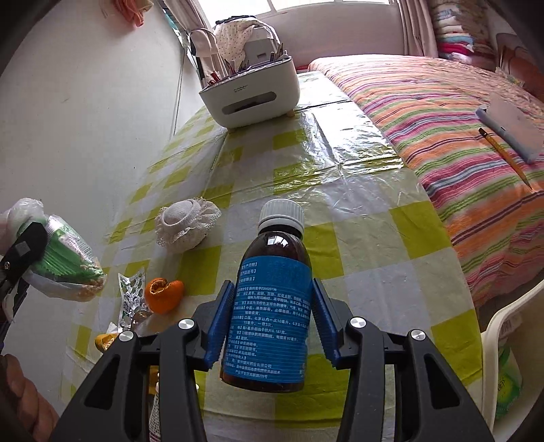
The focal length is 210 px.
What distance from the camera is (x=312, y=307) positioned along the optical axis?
104mm

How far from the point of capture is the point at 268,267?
3.95 inches

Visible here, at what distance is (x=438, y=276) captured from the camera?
0.119m

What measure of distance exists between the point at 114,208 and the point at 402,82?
0.982 meters

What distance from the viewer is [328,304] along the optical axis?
8.9 cm

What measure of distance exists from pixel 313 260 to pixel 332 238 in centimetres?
2.6

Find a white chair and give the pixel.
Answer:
(503, 340)

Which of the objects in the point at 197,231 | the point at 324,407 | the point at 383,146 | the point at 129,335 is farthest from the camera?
the point at 383,146

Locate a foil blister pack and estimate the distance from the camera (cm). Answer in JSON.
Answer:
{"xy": [131, 299], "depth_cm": 19.6}

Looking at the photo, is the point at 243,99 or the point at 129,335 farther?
the point at 243,99

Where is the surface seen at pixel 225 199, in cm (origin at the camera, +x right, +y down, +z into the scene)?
(-5.9, -4.1, 26.2)

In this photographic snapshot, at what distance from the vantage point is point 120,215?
37.2 centimetres

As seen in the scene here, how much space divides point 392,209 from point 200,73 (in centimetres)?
165.7

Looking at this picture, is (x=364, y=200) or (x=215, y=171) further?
(x=215, y=171)

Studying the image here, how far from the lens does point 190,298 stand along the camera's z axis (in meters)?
0.183

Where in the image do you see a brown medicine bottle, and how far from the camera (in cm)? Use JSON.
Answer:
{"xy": [275, 265], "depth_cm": 10.1}

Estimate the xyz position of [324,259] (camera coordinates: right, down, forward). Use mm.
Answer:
(43, 23, 165)

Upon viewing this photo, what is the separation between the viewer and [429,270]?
4.94 inches

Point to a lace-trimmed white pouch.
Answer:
(185,226)

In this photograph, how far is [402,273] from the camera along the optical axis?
0.439ft

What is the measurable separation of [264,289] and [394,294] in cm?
9.9
